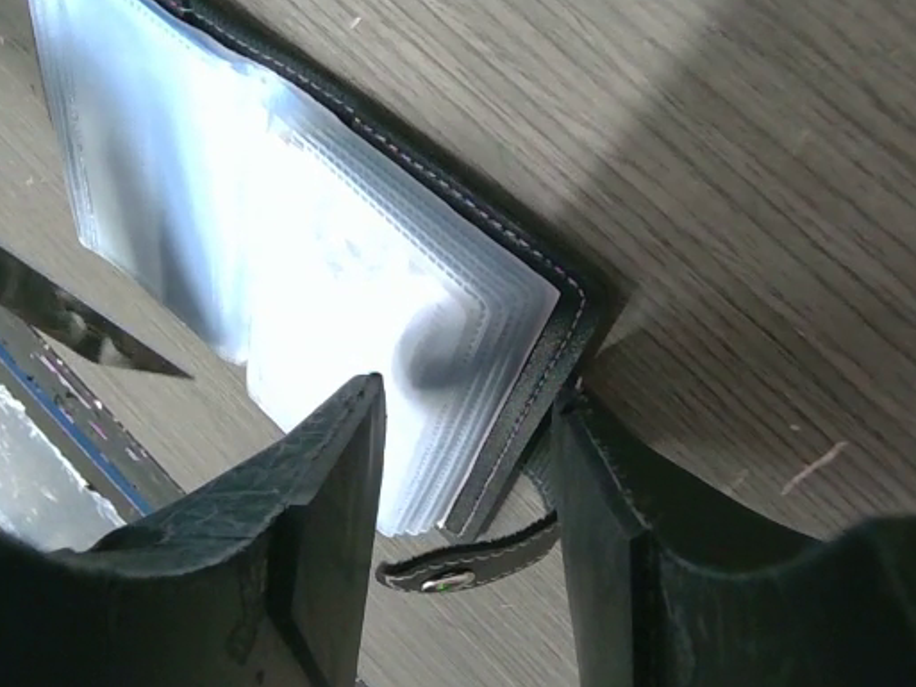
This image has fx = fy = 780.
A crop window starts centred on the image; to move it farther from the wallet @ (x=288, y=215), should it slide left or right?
Right
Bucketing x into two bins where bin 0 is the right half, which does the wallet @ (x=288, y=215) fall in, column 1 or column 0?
Column 1
